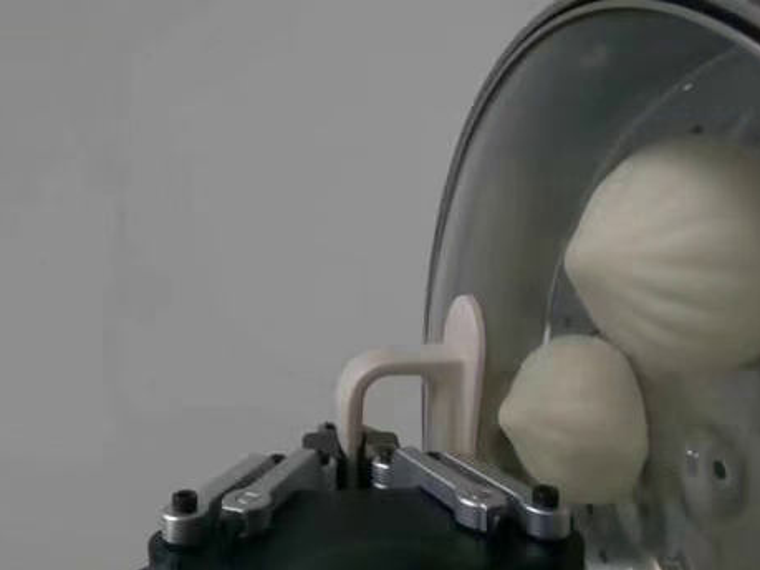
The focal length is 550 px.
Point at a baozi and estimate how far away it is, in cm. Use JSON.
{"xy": [687, 257], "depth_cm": 16.2}
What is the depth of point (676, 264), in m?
0.17
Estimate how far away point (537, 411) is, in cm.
24.2
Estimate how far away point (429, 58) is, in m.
0.47
